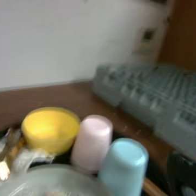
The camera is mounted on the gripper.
Operator: In this picture, how far from the camera is the bowl seen at column 50, row 128?
Robot: 414 millimetres.
Operator: Please tell me the depth of pixel column 30, row 75 as seen from the camera.
Robot: 638 millimetres.
Operator: Please report how much more distance separates the camera from pixel column 107, row 75 than from pixel column 72, row 160.
Robot: 317 millimetres.
Operator: Measure how far pixel column 79, row 102 and the bowl seen at column 50, row 128 are from each other.
Robot: 208 millimetres.
